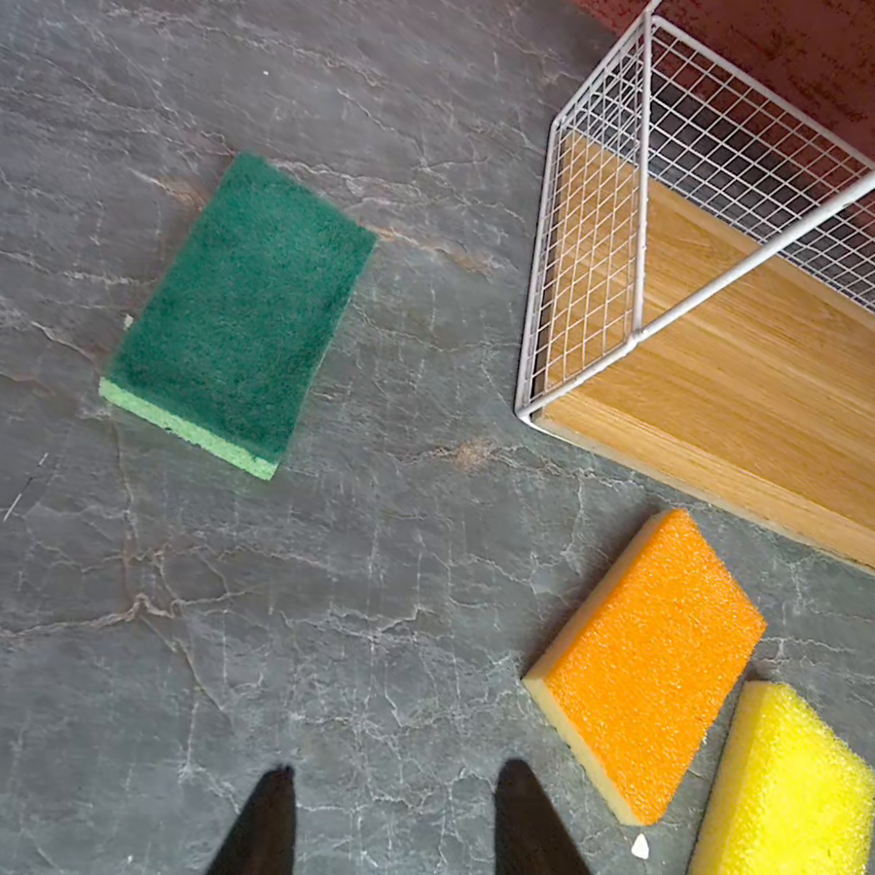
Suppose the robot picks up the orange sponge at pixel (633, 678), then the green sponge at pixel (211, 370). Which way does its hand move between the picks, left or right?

left

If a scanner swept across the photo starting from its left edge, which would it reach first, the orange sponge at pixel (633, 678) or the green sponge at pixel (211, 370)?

the green sponge

